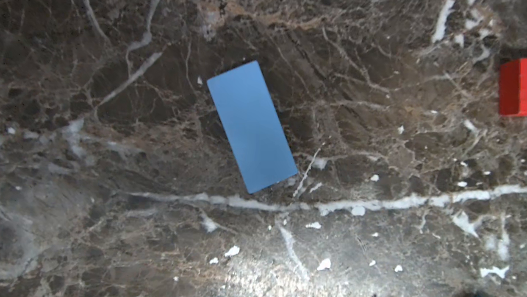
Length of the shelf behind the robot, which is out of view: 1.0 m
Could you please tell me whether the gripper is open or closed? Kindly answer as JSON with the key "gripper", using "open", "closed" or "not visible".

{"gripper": "not visible"}

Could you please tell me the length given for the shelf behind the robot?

The shelf behind the robot is given as 1.0 m long.

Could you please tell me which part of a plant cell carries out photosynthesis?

The chloroplast

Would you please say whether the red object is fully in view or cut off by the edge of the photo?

The red object is cut off by the right edge of the photo.

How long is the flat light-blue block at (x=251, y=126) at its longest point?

60 millimetres end to end.

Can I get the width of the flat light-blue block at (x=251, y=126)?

That'd be about 29 millimetres.

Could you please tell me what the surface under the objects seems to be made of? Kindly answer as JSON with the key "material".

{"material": "marble or marble-look stone"}

